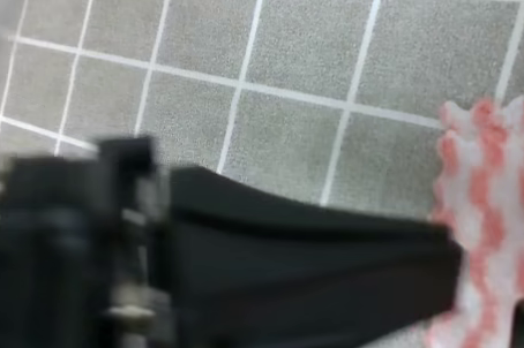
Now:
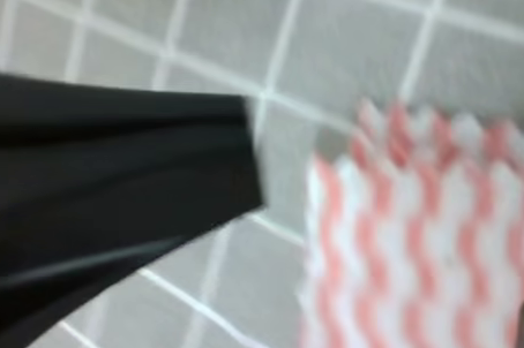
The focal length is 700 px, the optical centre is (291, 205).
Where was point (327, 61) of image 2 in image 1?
[417, 64]
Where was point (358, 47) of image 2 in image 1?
[449, 45]
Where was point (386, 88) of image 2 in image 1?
[484, 78]
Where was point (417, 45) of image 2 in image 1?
[513, 32]
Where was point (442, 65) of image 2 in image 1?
out of view
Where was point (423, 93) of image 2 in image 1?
out of view
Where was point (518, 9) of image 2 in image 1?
out of view
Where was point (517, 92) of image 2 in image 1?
out of view
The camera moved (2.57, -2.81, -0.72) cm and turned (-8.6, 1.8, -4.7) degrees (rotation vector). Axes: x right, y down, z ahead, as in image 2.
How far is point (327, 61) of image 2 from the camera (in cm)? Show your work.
In image 1: (417, 64)
Lens distortion: small
Corrected for the turn = (417, 64) rotated by (8.6, -1.8, 4.7) degrees = (415, -38)
Parallax in y = -38 − 61 = -99 px
Pixels from centre = -38 − 205 = -243 px
Depth = (focal length × move down − pixels from centre × move ahead) / parallax = (700 × (-2.81) − (-243) × (-0.72)) / (-99) = (-1967 − 174.96) / (-99) = -2141.96 / (-99) = 21.6 cm
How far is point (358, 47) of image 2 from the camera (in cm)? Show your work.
In image 1: (449, 45)
Lens distortion: small
Corrected for the turn = (449, 45) rotated by (8.6, -1.8, 4.7) degrees = (450, -55)
Parallax in y = -55 − 47 = -102 px
Pixels from centre = -55 − 205 = -260 px
Depth = (focal length × move down − pixels from centre × move ahead) / parallax = (700 × (-2.81) − (-260) × (-0.72)) / (-102) = (-1967 − 187.2) / (-102) = -2154.2 / (-102) = 21.1 cm
